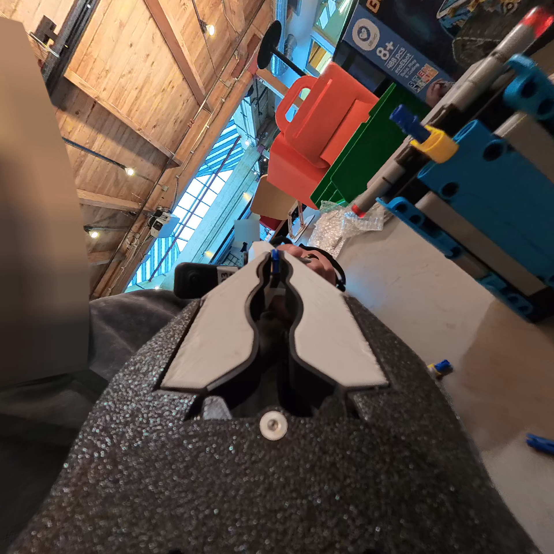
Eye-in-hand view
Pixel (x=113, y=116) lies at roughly 317.5 cm from the camera.
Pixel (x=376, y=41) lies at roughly 36.4 cm from the camera.
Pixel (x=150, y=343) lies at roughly 7.6 cm from the camera.
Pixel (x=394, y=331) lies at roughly 20.9 cm from the camera.
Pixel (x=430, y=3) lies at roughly 29.1 cm from the camera.
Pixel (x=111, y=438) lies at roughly 5.3 cm from the camera.
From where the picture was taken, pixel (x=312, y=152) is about 65.0 cm away.
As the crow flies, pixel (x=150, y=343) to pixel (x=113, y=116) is 439.4 cm.
